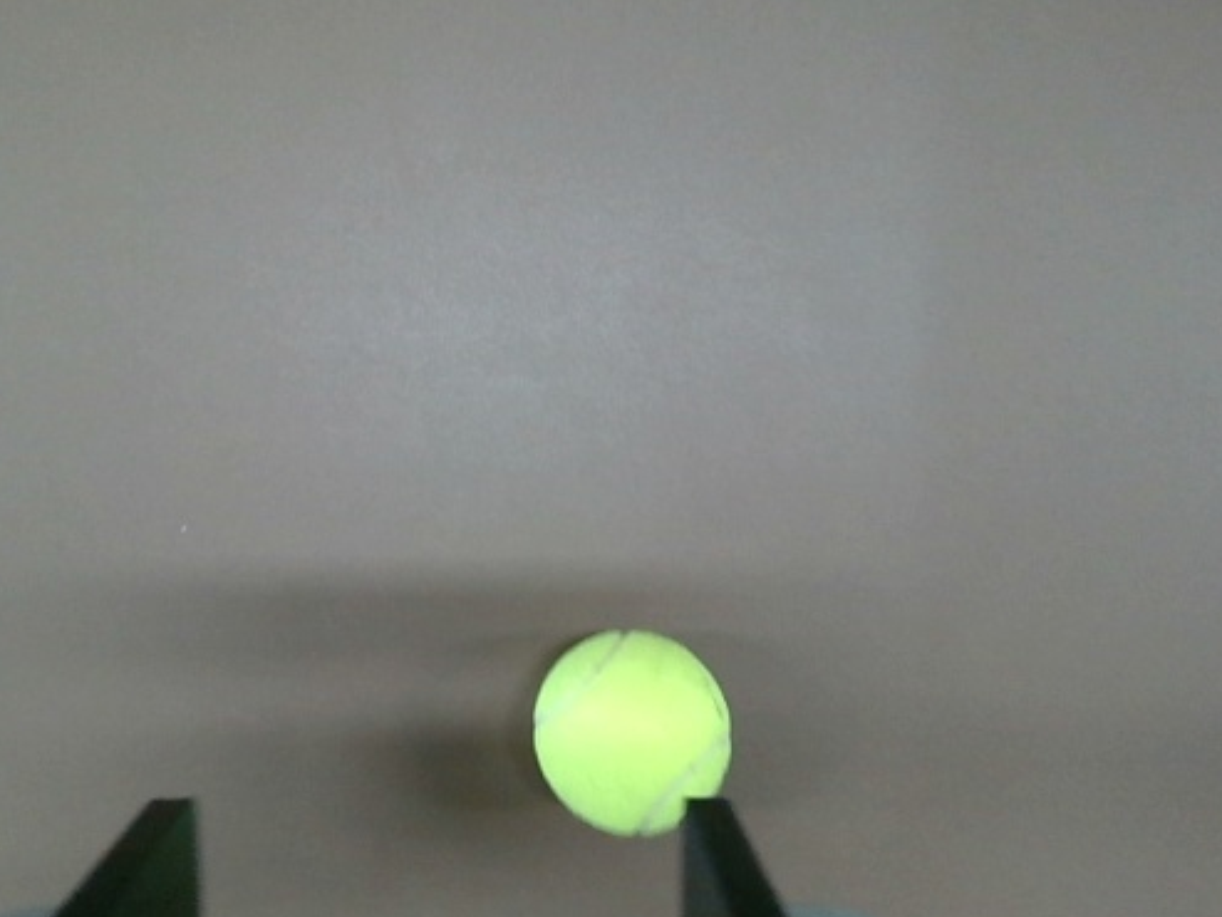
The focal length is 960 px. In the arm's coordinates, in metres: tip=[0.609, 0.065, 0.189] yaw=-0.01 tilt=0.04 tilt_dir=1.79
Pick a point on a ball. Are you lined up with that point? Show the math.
Ball: pixel (630, 729)
Where the gripper would land: (476, 620)
Error right in the image ≈ 0.048 m
Error up in the image ≈ -0.028 m
Image right, in the arm's axes = (cos(yaw), sin(yaw)) = (cos(-0.01), sin(-0.01)) = (1.000, -0.010)
Image up, in the arm's axes = (-sin(yaw), cos(yaw)) = (0.010, 1.000)
Move = error right · image right + error up · image up = 0.048 · (1.000, -0.010) + (-0.028) · (0.010, 1.000) = (0.048, -0.028) m
Goal = tip + move = (0.609, 0.065) + (0.048, -0.028) = (0.657, 0.037) m
Length of the move = √(0.048² + (-0.028)²) = 0.056 m
Lined up (within 0.02 m)? 0.056 ≥ 0.02, so no
